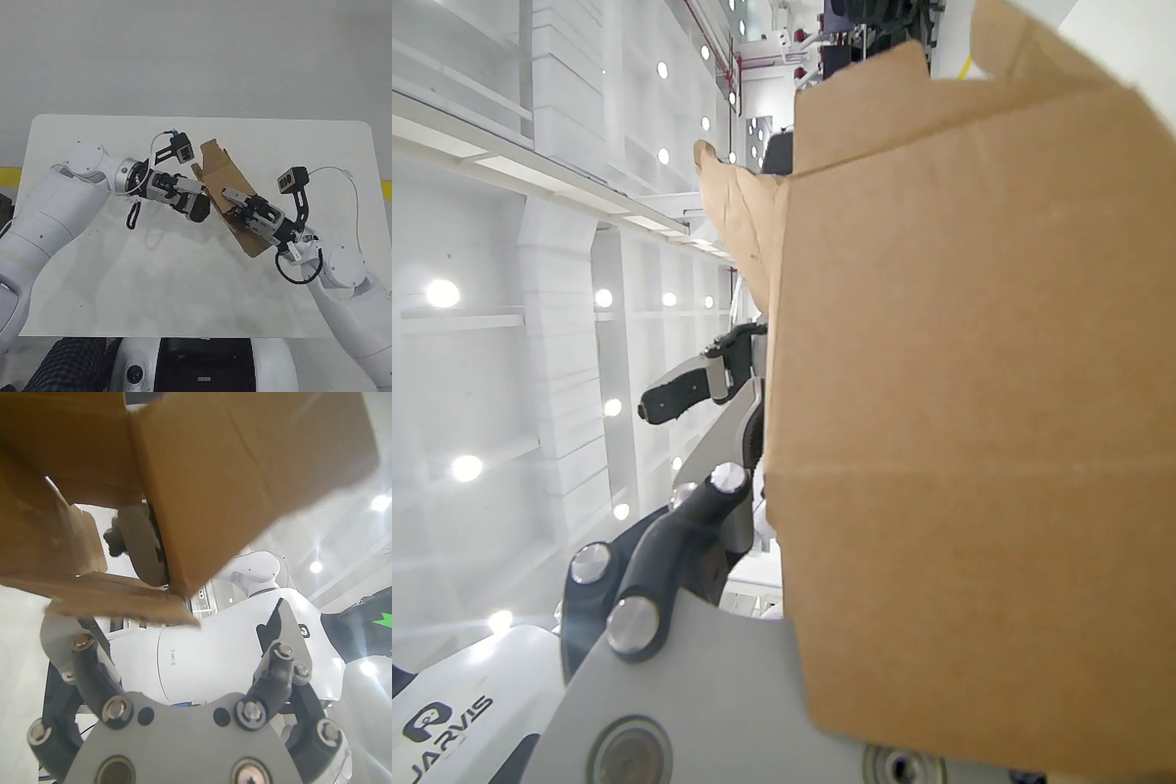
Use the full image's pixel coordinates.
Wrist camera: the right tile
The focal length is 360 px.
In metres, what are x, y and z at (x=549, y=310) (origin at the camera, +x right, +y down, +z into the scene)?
(-2.915, -1.010, 4.343)

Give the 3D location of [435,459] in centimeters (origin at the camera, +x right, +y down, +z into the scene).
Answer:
(-351.9, 68.9, 346.3)

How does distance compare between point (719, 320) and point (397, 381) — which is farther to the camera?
point (719, 320)

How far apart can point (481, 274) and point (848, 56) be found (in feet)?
14.438

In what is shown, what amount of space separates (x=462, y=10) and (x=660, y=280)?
3.773 metres

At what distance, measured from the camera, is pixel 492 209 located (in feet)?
12.613

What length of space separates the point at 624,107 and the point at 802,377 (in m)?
6.317

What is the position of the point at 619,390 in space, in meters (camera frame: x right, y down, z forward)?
(-2.416, -0.026, 5.229)

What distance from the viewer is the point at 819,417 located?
0.062m

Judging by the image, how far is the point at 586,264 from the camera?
185.68 inches

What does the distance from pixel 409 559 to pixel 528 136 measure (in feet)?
14.488

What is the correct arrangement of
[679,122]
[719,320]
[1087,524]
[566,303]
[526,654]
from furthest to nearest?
[719,320] > [679,122] > [566,303] > [526,654] > [1087,524]

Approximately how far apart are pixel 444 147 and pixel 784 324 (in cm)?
466.9

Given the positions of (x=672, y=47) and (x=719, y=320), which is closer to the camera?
(x=672, y=47)

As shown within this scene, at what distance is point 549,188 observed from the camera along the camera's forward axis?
3.807 metres

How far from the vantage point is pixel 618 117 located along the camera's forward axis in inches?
174.12

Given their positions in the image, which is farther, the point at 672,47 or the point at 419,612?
the point at 672,47

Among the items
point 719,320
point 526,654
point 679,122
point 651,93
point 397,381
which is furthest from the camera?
point 719,320

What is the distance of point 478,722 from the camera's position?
0.827 feet

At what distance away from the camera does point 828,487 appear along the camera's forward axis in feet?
0.193

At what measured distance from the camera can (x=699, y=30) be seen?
17.640 feet

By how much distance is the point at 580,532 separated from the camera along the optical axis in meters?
4.520

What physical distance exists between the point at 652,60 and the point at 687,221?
7.627 feet
